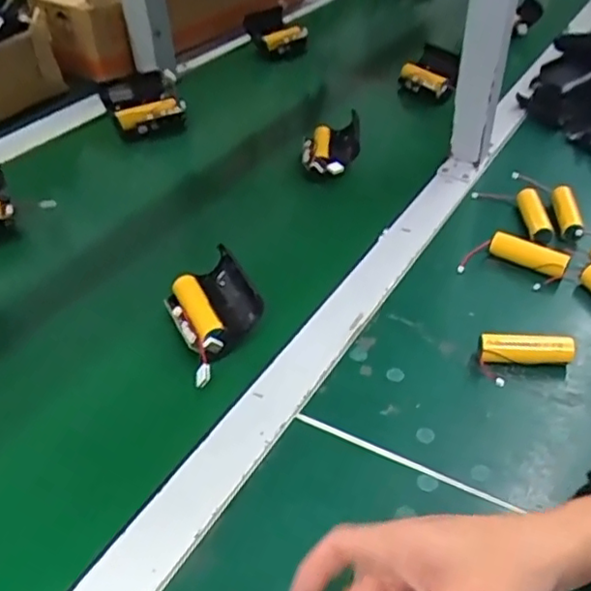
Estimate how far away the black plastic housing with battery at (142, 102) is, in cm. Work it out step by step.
Endpoints: (114, 123), (184, 100)
True size ≈ 8.8 cm
Apparent size = √((184 − 114)² + (123 − 100)²) = 74 px
Focal length ≈ 630 px
Distance = focal length × true size / apparent size = 630 × 8.8 / 74 = 74.9 cm
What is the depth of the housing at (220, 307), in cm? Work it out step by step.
Endpoints: (223, 245), (197, 388)
True size ≈ 11.2 cm
Apparent size = √((223 − 197)² + (388 − 245)²) = 145 px
Distance = focal length × true size / apparent size = 630 × 11.2 / 145 = 48.7 cm
